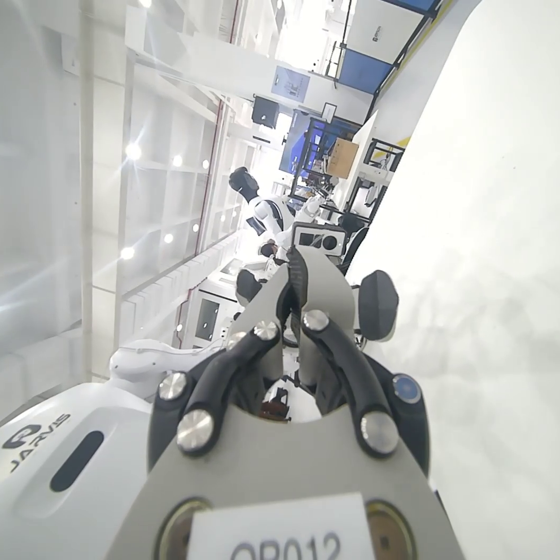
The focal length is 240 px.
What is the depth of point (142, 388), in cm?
49.6
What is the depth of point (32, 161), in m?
2.39
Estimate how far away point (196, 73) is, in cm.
345.0
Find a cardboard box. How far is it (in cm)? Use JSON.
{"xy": [342, 154], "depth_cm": 157.9}
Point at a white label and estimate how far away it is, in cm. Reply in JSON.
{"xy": [328, 527], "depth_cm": 4.3}
